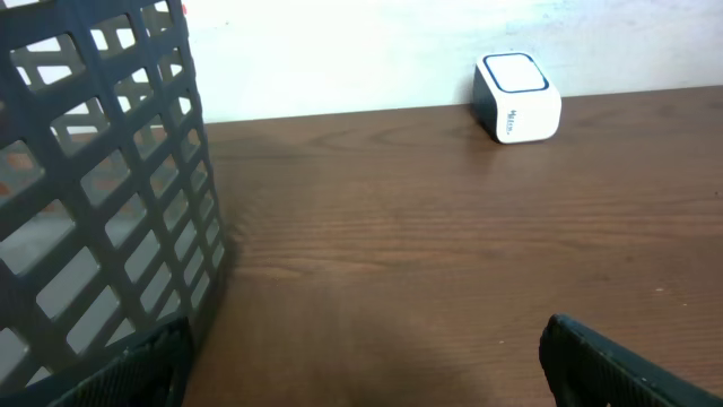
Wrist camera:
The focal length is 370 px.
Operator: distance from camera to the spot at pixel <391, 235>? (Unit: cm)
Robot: About 35.9 cm.
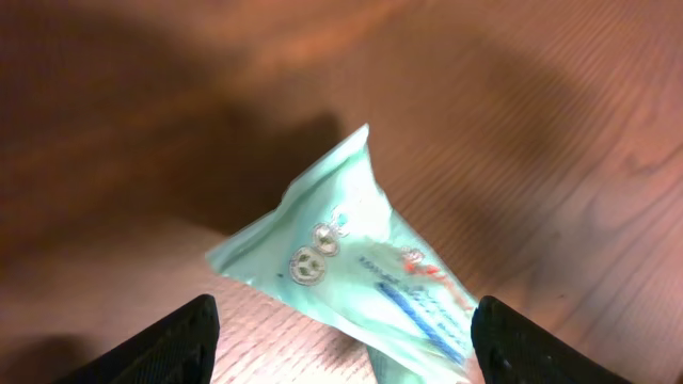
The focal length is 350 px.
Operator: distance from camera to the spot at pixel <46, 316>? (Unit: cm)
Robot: About 12.8 cm.
